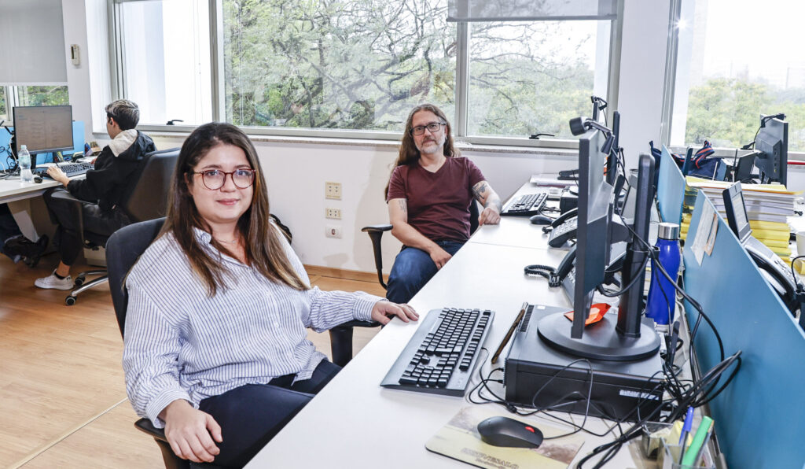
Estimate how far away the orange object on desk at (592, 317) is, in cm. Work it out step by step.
Opposite edges: (567, 319), (610, 306)
True span across the line of sight: about 9.5 cm
Apparent span = sqrt((610 - 567)^2 + (319 - 306)^2) = 45 px
Focal length: about 610 px
Distance = focal length * true span / apparent span = 610 * 9.5 / 45 = 128.8 cm
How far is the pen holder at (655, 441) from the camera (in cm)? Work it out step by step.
Opposite edges: (642, 440), (678, 440)
True span across the line of sight: about 5.8 cm
Apparent span = 678 - 642 = 36 px
Distance = focal length * true span / apparent span = 610 * 5.8 / 36 = 98.3 cm
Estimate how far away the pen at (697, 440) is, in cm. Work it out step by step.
Opposite edges: (709, 416), (684, 468)
True span across the line of sight: about 7.7 cm
Apparent span = sqrt((709 - 684)^2 + (468 - 416)^2) = 58 px
Distance = focal length * true span / apparent span = 610 * 7.7 / 58 = 81.0 cm
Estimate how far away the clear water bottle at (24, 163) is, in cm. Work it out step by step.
Opposite edges: (24, 144), (27, 182)
True span across the line of sight: about 24.1 cm
Apparent span = sqrt((27 - 24)^2 + (182 - 144)^2) = 38 px
Distance = focal length * true span / apparent span = 610 * 24.1 / 38 = 386.9 cm
